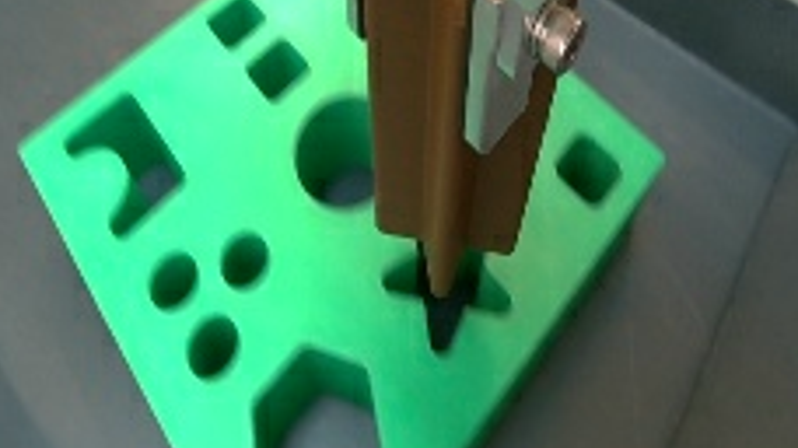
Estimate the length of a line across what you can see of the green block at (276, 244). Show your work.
True span ~ 24.1 cm
Edge pixels: (79, 102), (499, 405)
Span in the image = sqrt((499 - 79)**2 + (405 - 102)**2) = 518 px
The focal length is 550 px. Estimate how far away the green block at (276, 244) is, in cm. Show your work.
Depth = focal length * true span / span in the image = 550 * 24.1 / 518 = 25.6 cm
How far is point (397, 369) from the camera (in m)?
0.226
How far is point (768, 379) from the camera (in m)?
0.243
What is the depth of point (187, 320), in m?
0.235
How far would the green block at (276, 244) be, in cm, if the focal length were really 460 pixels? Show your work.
Depth = focal length * true span / span in the image = 460 * 24.1 / 518 = 21.4 cm
